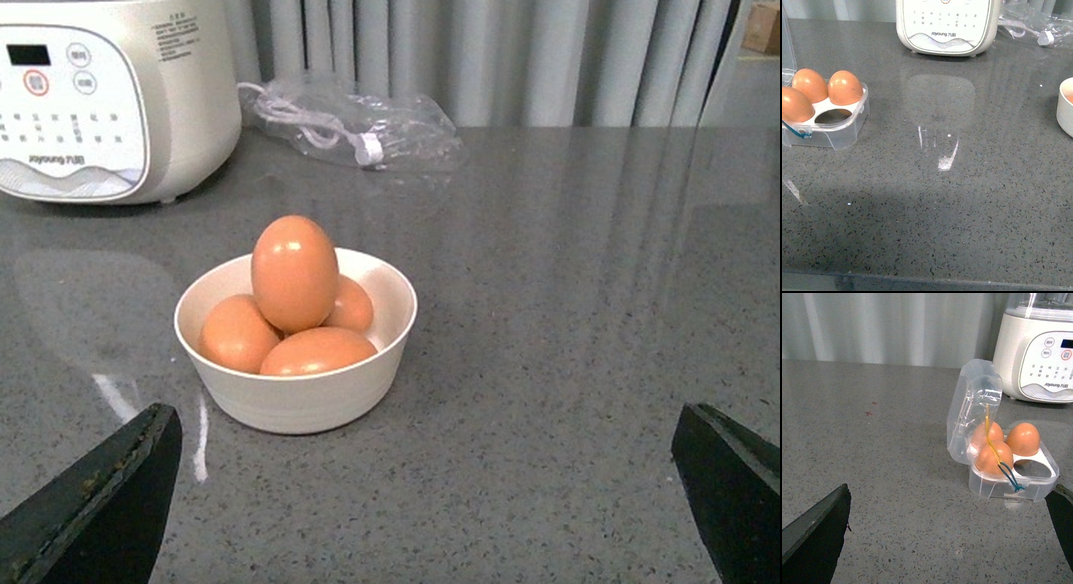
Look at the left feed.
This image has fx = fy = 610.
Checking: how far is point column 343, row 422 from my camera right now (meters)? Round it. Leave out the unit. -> 0.28
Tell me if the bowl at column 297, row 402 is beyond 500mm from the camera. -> no
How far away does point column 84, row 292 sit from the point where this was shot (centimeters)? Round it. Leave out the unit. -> 39
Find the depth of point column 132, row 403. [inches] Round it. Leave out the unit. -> 12
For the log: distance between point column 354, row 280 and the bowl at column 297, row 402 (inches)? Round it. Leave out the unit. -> 4
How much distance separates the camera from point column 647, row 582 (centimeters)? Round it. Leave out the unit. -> 23
